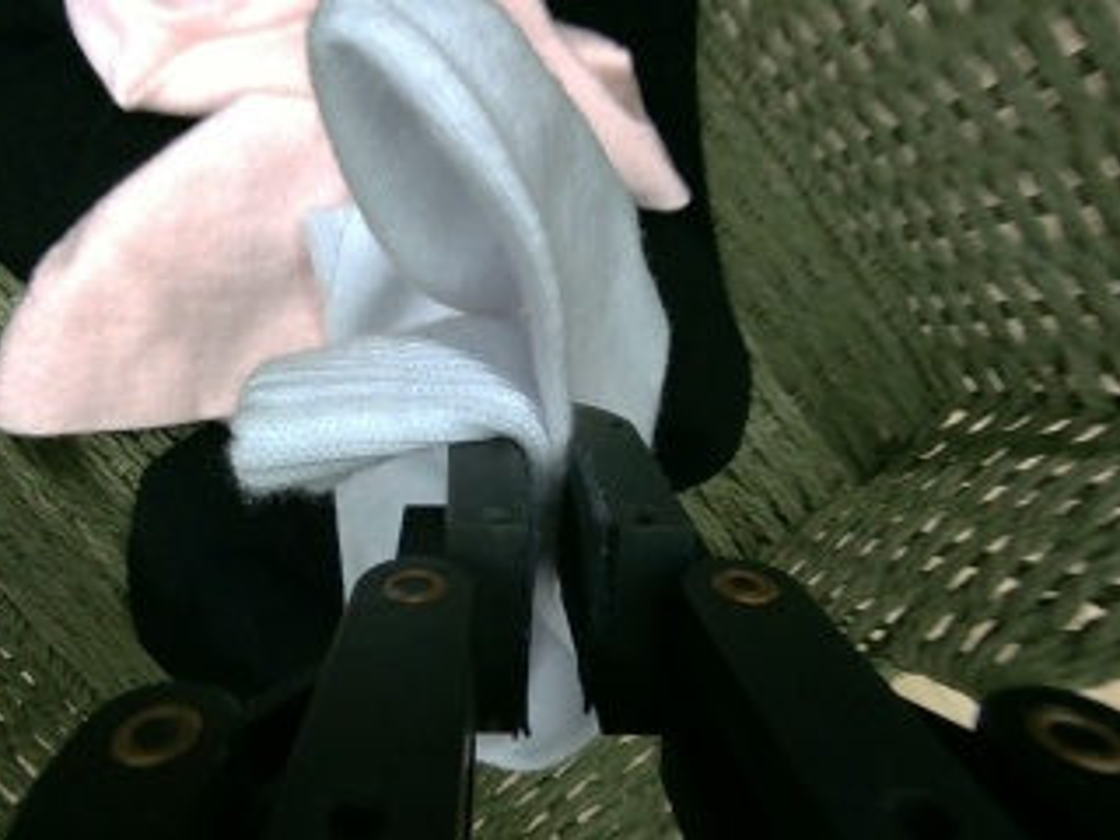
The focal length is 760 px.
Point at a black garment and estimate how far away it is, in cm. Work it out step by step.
Position in the image: (236, 565)
Edges: (131, 563), (337, 563)
Span in pixels = 337 − 131 = 206 px
Physical span ≈ 5.3 cm
Depth = focal length × physical span / span in pixels = 760 × 5.3 / 206 = 19.6 cm
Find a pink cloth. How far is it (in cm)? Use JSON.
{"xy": [173, 295], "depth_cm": 17.2}
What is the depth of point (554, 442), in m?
0.10
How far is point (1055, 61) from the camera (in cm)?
14.1
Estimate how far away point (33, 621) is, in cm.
20.4
